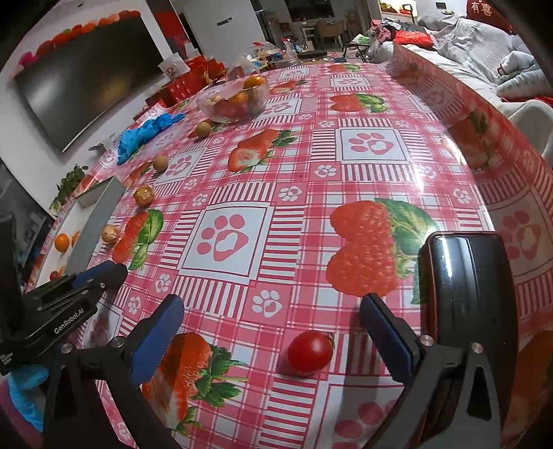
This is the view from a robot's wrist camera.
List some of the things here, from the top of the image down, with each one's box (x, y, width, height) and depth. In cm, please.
- red gift box: [186, 55, 21, 18]; 181.0 cm
- red gift box: [207, 58, 18, 22]; 212.5 cm
- clear glass bowl: [197, 78, 73, 45]; 26.7 cm
- red gift box: [168, 79, 20, 24]; 160.5 cm
- blue glove: [117, 113, 67, 52]; 41.3 cm
- red cherry tomato: [287, 330, 47, 46]; 9.0 cm

